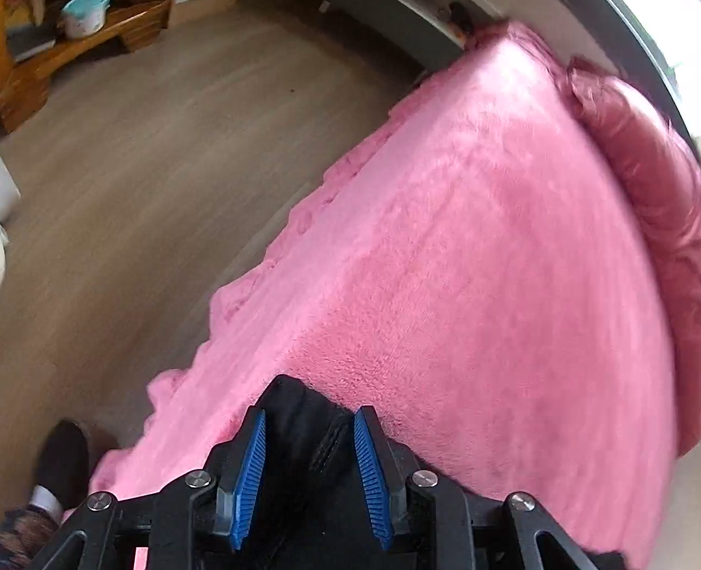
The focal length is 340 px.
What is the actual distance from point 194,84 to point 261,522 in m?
0.853

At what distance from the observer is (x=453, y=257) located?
0.174 metres

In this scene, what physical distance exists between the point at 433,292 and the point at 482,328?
3.6 centimetres

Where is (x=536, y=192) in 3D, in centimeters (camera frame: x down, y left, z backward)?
(-8.5, -16.5, -25.7)

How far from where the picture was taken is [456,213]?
18.9 centimetres

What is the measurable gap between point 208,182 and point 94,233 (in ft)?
0.777

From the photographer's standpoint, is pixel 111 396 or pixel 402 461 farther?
pixel 111 396

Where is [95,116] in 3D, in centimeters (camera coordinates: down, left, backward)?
(-38.5, 51.9, -49.3)

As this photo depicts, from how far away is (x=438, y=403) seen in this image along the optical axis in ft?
0.464

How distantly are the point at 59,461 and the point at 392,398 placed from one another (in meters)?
0.490

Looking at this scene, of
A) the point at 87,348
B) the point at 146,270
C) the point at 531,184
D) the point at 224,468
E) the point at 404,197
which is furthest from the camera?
the point at 146,270

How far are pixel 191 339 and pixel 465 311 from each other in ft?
1.517

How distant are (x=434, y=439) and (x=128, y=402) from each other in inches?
19.17

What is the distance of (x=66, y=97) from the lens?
1.513ft

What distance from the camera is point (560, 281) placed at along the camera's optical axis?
0.229 metres

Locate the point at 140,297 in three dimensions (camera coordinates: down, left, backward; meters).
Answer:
(0.013, 0.340, -0.470)

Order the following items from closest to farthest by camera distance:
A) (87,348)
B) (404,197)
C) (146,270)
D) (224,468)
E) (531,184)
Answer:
(224,468), (404,197), (531,184), (87,348), (146,270)

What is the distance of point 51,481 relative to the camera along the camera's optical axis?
0.853ft

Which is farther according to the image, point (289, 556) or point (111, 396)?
point (111, 396)

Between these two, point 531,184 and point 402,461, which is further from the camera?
point 531,184

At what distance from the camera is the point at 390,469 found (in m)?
0.075

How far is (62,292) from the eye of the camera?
1.310 feet

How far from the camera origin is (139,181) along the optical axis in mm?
516
